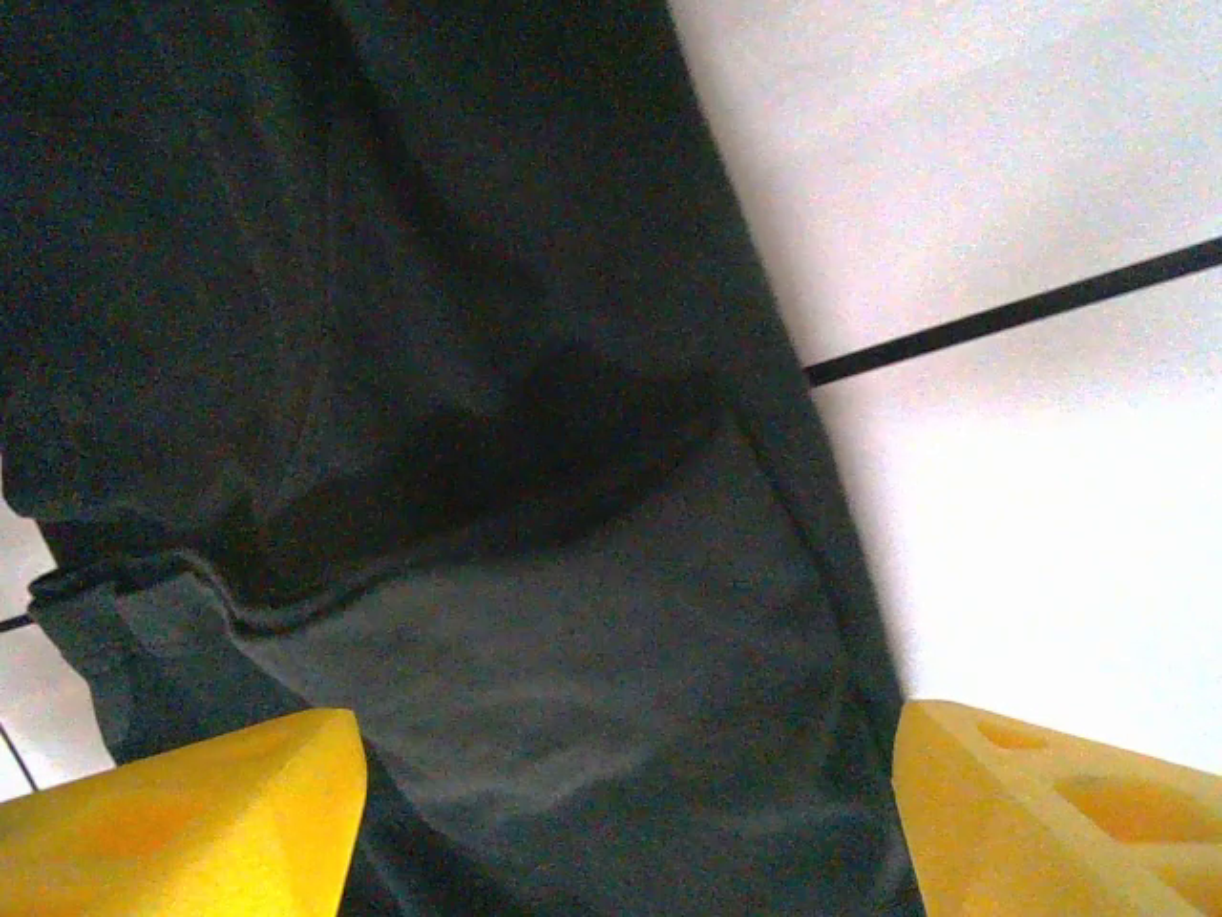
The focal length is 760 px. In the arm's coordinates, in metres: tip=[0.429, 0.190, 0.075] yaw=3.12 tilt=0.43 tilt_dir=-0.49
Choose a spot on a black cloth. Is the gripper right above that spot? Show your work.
Black cloth: pixel (478, 384)
Going straight down, the gripper lands at: (732, 578)
Error right in the image ≈ -0.052 m
Error up in the image ≈ 0.034 m
Image right, in the arm's axes = (cos(yaw), sin(yaw)) = (cos(3.12), sin(3.12)) = (-1.000, 0.022)
Image up, in the arm's axes = (-sin(yaw), cos(yaw)) = (-0.022, -1.000)
Move = error right · image right + error up · image up = -0.052 · (-1.000, 0.022) + 0.034 · (-0.022, -1.000) = (0.051, -0.035) m
New position = tip + move = (0.429, 0.190) + (0.051, -0.035) = (0.480, 0.155) m
Distance to move = √(0.051² + (-0.035)²) = 0.062 m
Lined up (within 0.02 m)? 0.062 ≥ 0.02, so no
